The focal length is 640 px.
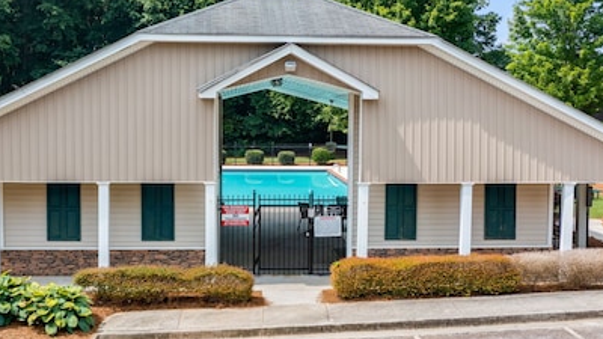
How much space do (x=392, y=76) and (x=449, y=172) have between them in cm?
266

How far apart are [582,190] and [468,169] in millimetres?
5225

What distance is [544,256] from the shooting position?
1384cm

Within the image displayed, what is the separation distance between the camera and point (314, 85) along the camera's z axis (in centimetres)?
1562

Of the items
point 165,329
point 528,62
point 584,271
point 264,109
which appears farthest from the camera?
point 264,109

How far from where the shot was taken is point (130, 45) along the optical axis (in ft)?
46.8

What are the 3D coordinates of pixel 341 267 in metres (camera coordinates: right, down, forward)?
(0.83, 2.04, 13.33)

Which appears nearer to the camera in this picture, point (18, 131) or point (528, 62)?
point (18, 131)

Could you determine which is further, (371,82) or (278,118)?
(278,118)

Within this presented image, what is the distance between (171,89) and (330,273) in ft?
18.5

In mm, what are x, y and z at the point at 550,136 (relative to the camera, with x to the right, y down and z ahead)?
(5913, -791, 15244)

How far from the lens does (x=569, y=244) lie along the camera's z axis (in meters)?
15.3

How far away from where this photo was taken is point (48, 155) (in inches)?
564

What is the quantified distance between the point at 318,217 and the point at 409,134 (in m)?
3.05

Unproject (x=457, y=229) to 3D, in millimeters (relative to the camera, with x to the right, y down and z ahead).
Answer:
(4060, 1567, 16717)

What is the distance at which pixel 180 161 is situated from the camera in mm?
14641

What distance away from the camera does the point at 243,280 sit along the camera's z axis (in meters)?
12.8

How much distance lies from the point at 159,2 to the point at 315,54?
27689 mm

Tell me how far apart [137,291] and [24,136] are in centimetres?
466

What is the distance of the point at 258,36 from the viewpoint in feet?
47.8

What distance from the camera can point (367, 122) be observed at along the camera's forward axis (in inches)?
587

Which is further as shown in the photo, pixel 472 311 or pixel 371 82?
pixel 371 82

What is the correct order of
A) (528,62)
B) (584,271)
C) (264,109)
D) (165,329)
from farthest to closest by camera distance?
1. (264,109)
2. (528,62)
3. (584,271)
4. (165,329)
